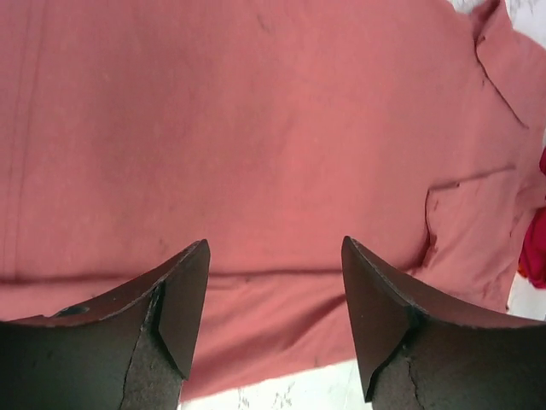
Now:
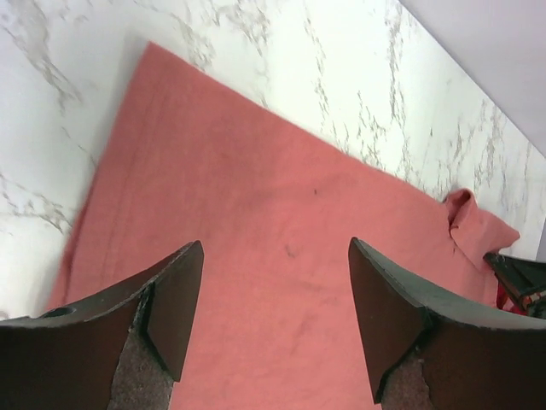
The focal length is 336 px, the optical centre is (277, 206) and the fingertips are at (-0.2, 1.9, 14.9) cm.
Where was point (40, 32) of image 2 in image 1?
out of view
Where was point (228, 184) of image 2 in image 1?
out of view
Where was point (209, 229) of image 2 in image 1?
out of view
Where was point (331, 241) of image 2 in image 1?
[317, 25]
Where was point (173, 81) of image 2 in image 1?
out of view
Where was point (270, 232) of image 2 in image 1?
out of view
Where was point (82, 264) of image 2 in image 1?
out of view
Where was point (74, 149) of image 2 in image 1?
out of view
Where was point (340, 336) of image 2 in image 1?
[340, 148]
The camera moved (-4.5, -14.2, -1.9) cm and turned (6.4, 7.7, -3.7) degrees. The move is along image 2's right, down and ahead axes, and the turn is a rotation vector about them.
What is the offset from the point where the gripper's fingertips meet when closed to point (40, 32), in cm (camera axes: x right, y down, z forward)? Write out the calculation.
Same point in image 1: out of view, so can't triangulate
Estimated depth ≈ 15.5 cm
Right of the camera ≈ -11.1 cm
Down from the camera ≈ -8.2 cm
From the fingertips = (right, down, depth) - fingertips = (-11.1, -8.2, 15.5) - (-0.2, 1.9, 14.9) = (-10.9, -10.1, 0.6) cm
Would closing now pinch that exact spot? no
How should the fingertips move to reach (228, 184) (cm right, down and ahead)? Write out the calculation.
Same point in image 1: out of view, so can't triangulate
Estimated depth ≈ 22.7 cm
Right of the camera = (x - centre x) × depth / focal length = (228 - 277) × 22.7 / 336 = -3.3 cm
Down from the camera = (y - centre y) × depth / focal length = (184 - 206) × 22.7 / 336 = -1.5 cm
From the fingertips = (right, down, depth) - fingertips = (-3.3, -1.5, 22.7) - (-0.2, 1.9, 14.9) = (-3.1, -3.4, 7.8) cm
Would closing now pinch that exact spot? no
